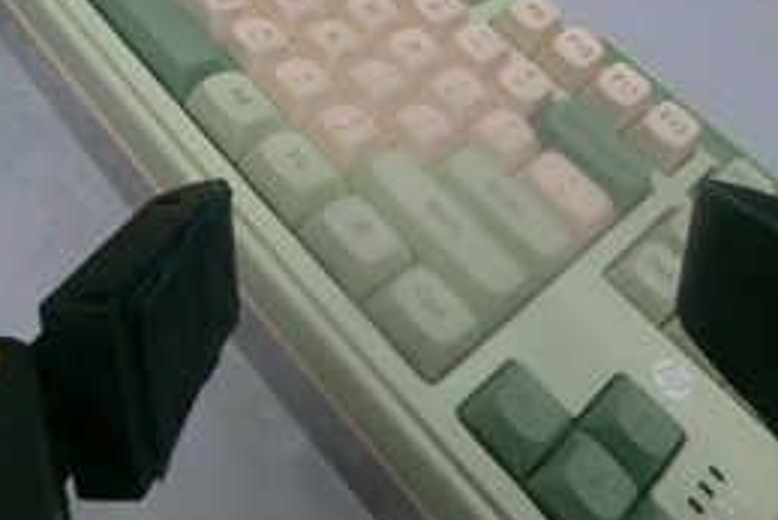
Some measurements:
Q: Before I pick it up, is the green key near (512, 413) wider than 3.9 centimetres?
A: no
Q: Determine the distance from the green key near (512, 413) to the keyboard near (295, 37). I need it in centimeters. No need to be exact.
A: 12 centimetres
